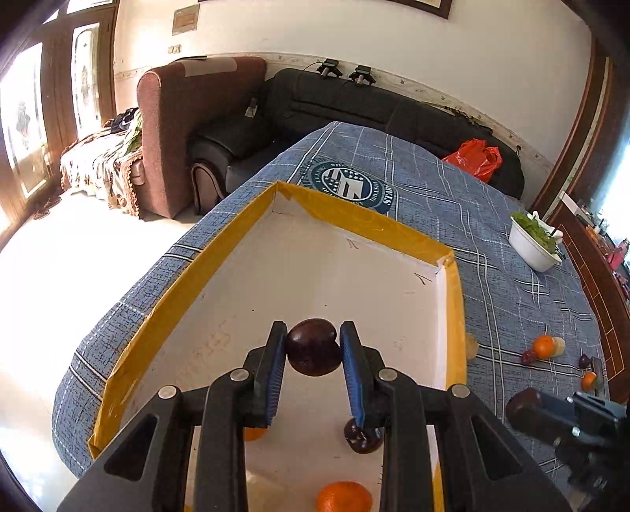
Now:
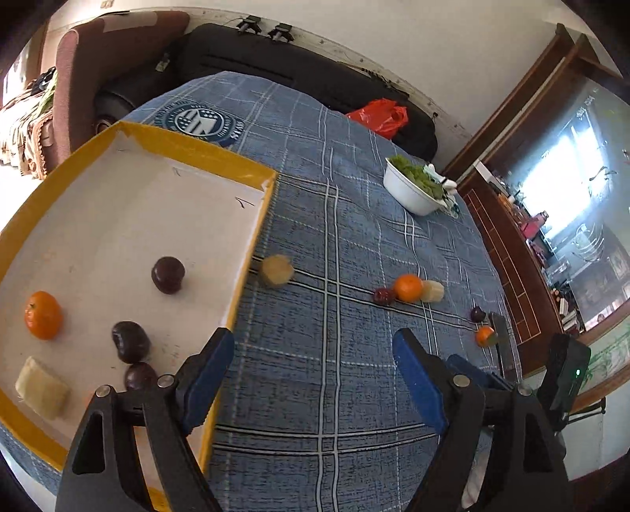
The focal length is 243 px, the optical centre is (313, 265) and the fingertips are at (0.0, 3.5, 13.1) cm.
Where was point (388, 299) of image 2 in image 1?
[531, 359]
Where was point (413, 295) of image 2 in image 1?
[547, 353]
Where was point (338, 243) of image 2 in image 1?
[494, 311]
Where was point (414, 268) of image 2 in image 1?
[543, 327]
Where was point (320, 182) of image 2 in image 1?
[471, 251]
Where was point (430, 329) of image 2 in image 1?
[554, 381]
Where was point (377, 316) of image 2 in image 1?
[524, 375]
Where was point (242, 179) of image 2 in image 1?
[419, 254]
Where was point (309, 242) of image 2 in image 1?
[476, 314]
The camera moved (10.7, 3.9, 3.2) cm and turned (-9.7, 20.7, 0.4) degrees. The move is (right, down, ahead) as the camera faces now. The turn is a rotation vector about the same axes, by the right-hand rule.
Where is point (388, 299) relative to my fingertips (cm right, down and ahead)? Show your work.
Same point in image 1: (531, 359)
Lens distortion: too large to triangulate
Estimated depth ≈ 26.8 cm
Right of the camera ≈ 8.5 cm
Down from the camera ≈ 3.9 cm
From the fingertips = (right, down, depth) - fingertips = (8.5, 3.9, 26.8) - (0.0, 3.5, 13.1) = (8.5, 0.4, 13.7) cm
Would closing now pinch that exact spot? no
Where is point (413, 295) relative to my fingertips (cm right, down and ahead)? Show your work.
Same point in image 1: (547, 353)
Lens distortion: too large to triangulate
Estimated depth ≈ 28.0 cm
Right of the camera ≈ 12.2 cm
Down from the camera ≈ 3.7 cm
From the fingertips = (right, down, depth) - fingertips = (12.2, 3.7, 28.0) - (0.0, 3.5, 13.1) = (12.2, 0.2, 14.9) cm
Would closing now pinch that exact spot? no
